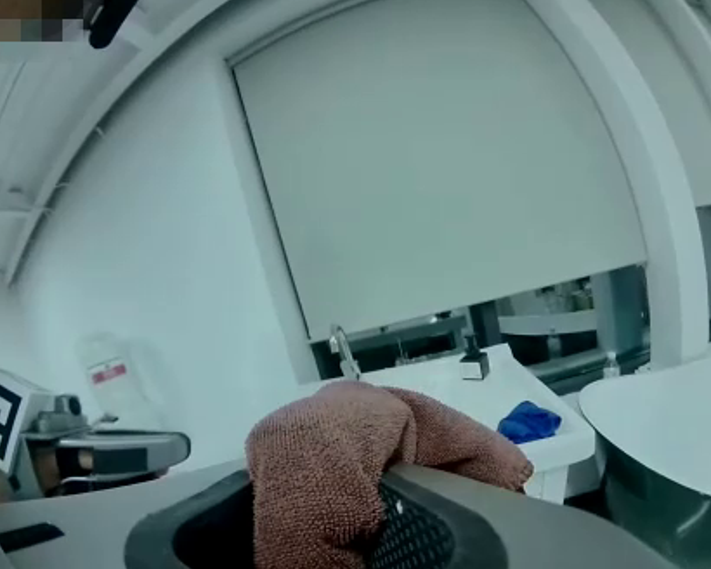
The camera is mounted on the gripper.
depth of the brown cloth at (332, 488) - 6.3 cm.
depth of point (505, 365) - 72.8 cm.
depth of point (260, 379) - 98.9 cm.
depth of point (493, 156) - 92.6 cm.
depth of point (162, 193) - 108.4 cm.
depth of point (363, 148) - 103.9 cm.
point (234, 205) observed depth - 99.8 cm.
